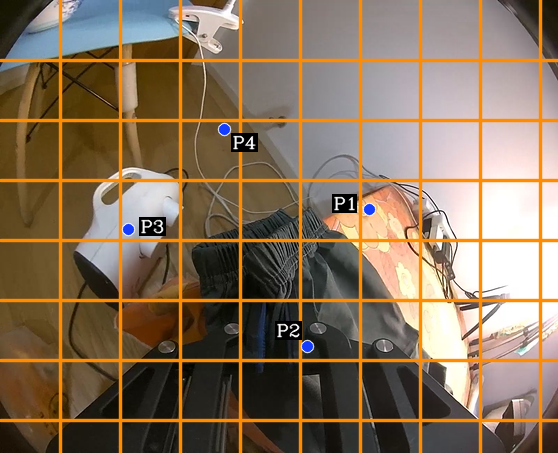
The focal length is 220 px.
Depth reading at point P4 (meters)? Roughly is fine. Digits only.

0.77

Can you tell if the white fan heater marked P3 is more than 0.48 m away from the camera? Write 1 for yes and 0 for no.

0

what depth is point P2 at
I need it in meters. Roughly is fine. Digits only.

0.07

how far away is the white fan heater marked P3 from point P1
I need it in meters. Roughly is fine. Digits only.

0.35

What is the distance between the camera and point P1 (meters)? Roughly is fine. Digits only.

0.33

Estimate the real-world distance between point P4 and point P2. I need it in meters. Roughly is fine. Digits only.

0.85

